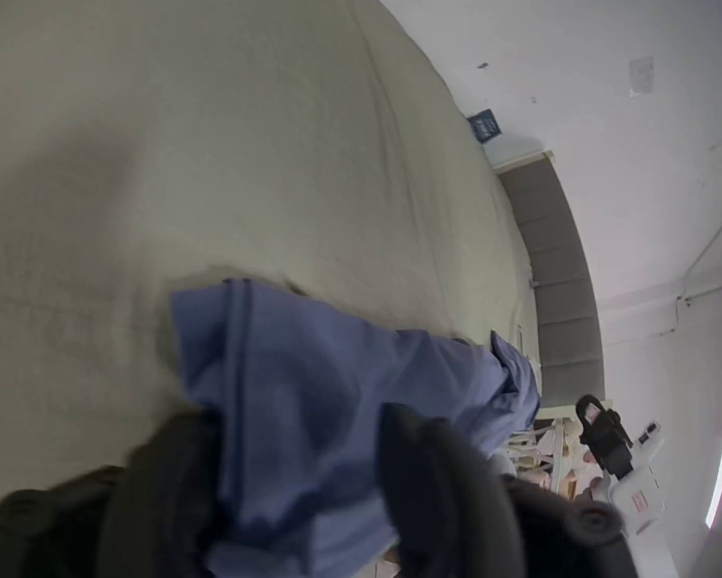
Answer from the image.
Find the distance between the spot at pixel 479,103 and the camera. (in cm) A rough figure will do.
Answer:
Somewhere near 105 centimetres.
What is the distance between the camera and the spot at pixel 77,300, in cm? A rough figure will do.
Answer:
Somewhere near 6 centimetres.
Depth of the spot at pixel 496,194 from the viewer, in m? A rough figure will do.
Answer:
0.93 metres from the camera.
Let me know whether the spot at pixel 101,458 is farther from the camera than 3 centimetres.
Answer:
Yes
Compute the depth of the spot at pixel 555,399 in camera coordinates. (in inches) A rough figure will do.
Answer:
Somewhere near 37 inches.
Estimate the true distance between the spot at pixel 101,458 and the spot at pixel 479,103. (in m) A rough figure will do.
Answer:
approx 1.44 metres
